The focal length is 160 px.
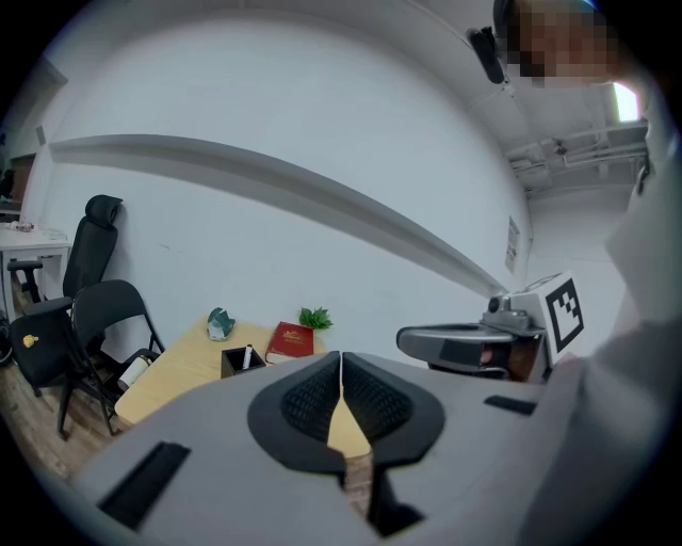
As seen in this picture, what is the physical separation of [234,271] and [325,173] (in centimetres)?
61.0

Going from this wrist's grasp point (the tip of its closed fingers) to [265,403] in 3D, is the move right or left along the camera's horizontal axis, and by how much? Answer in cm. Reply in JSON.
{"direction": "left", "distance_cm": 3.7}

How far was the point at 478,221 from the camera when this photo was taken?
1003 mm

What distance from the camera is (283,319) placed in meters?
0.79

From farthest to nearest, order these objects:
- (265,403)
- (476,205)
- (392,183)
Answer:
1. (476,205)
2. (392,183)
3. (265,403)

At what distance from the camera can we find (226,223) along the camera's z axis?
25.58 inches

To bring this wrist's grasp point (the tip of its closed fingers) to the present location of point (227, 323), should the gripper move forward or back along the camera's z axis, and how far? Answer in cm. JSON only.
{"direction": "forward", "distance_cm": 46.8}

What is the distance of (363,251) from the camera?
2.896 feet

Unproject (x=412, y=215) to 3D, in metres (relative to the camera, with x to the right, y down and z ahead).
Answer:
(0.369, -0.299, 0.773)

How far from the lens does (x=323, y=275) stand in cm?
82.8

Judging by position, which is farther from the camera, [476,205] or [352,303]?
[476,205]

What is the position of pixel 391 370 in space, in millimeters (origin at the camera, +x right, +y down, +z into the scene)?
(27, 54, 79)

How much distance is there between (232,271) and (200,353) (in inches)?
15.67

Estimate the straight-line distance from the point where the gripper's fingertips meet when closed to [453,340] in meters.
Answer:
0.09

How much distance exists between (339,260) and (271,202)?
452mm

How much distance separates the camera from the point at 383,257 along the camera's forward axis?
92.6 cm

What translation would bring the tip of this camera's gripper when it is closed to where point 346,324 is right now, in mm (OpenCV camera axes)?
(20, 245, 794)

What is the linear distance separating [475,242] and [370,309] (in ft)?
3.14

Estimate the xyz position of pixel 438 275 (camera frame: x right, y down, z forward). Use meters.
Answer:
(0.722, 0.019, 1.100)

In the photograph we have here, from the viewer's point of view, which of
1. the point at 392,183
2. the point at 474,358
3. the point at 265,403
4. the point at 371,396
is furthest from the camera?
the point at 392,183

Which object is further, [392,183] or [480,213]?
[480,213]

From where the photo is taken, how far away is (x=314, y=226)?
784 millimetres

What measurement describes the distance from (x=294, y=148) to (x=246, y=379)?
2.523 ft

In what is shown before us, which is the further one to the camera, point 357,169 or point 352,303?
point 352,303

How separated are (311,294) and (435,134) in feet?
4.29

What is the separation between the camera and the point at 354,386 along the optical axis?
0.09 m

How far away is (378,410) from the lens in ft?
0.22
